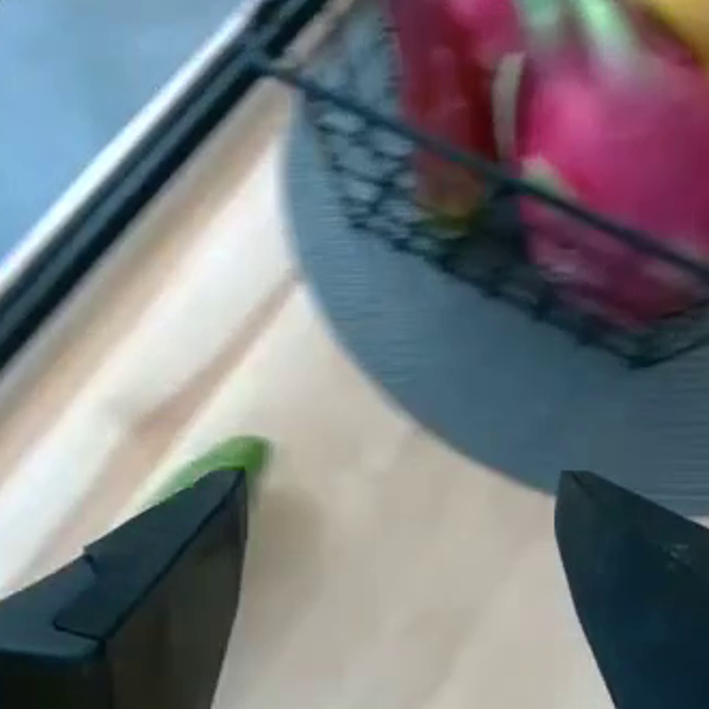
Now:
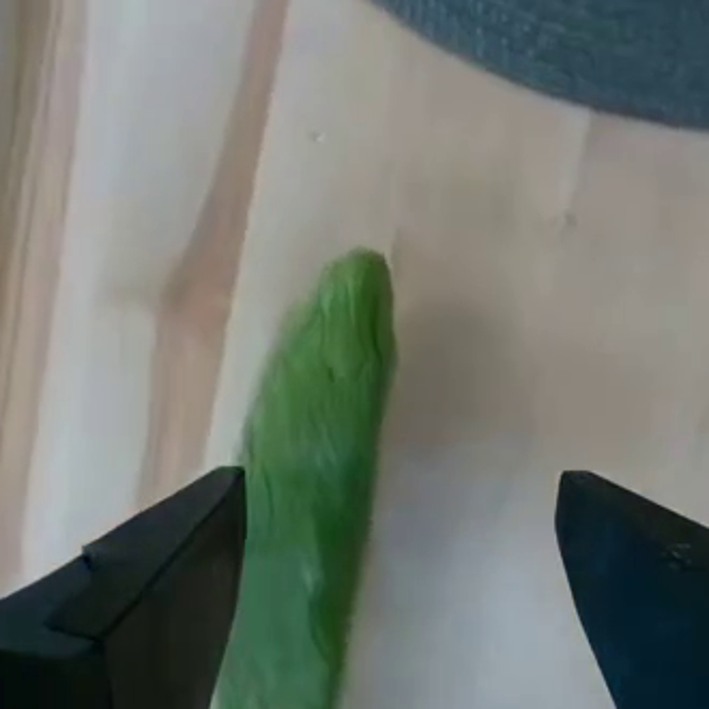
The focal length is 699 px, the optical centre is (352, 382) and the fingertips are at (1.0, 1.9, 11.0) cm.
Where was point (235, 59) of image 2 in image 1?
[242, 319]
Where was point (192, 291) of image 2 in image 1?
[155, 427]
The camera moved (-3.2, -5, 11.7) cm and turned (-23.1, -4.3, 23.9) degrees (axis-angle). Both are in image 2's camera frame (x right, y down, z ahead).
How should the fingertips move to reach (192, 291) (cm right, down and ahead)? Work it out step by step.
Same point in image 1: (155, 427)
Lens distortion: small
Without the rotation = (155, 427) rotated by (23.1, 4.3, -23.9) degrees = (180, 215)
Disparity in y = 215 - 291 = -76 px
Pixels from centre = 215 - 382 = -167 px
Depth = (focal length * move down - pixels from centre * move ahead) / disparity = (699 * (-5) - (-167) * 11.7) / (-76) = (-3495 - (-1953.9)) / (-76) = -1541.1 / (-76) = 20.3 cm
Right of the camera = (x - centre x) * depth / focal length = (192 - 352) * 20.3 / 699 = -4.6 cm
Down from the camera = (y - centre y) * depth / focal length = (291 - 382) * 20.3 / 699 = -2.6 cm
From the fingertips = (right, down, depth) - fingertips = (-4.6, -2.6, 20.3) - (1.0, 1.9, 11.0) = (-5.6, -4.5, 9.3) cm
Between the fingers? no
